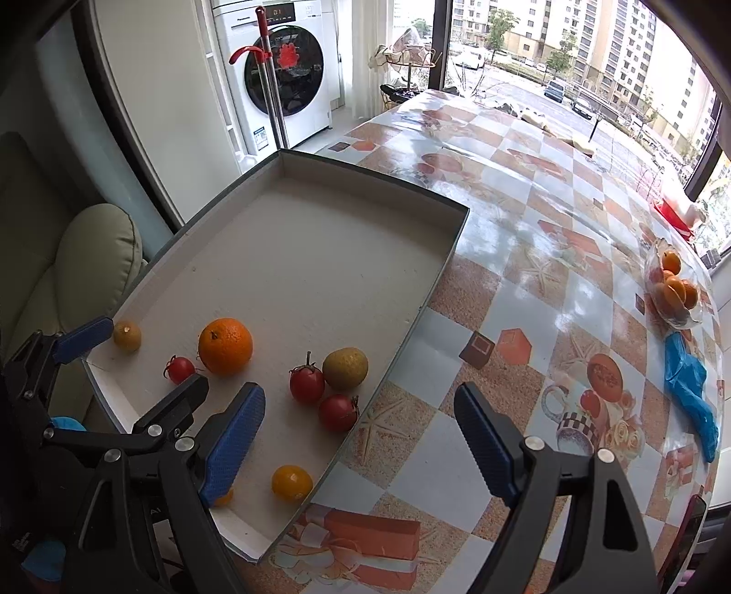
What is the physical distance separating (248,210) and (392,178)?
5.72 inches

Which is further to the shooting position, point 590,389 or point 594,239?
point 594,239

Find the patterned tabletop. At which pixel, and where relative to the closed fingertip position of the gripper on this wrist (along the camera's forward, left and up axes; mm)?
(526, 282), offset (85, -147, 63)

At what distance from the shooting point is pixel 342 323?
0.647 feet

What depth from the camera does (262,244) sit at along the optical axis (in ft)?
0.769

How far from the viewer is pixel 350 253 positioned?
0.745 ft

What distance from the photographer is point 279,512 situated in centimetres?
13.6

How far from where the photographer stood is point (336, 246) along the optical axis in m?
0.231

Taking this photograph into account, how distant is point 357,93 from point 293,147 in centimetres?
54.8

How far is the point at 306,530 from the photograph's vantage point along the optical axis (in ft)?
0.431

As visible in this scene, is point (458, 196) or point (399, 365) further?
point (458, 196)

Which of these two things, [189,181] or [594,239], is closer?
[594,239]

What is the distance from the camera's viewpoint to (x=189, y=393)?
0.389 feet

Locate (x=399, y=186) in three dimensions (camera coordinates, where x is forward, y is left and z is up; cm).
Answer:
(23.1, -3.7, 11.3)

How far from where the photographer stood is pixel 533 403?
0.544 feet

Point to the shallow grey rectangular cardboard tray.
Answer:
(434, 276)

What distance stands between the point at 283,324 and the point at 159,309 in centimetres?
12.2

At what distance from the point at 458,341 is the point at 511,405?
0.061 metres

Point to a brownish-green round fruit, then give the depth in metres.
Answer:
(344,368), 0.158 metres

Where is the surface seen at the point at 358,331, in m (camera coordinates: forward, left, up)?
(0.194, 0.000, -0.013)
